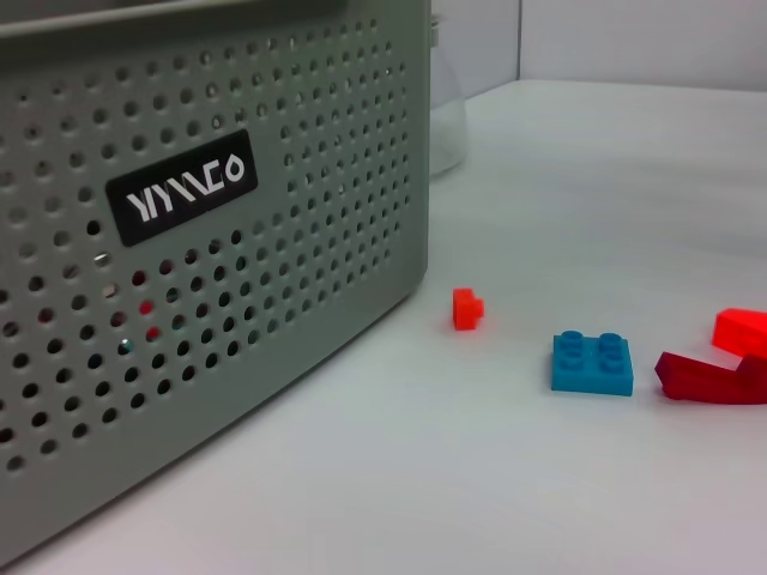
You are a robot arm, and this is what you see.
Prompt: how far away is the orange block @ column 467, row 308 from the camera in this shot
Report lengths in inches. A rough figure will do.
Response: 14 inches

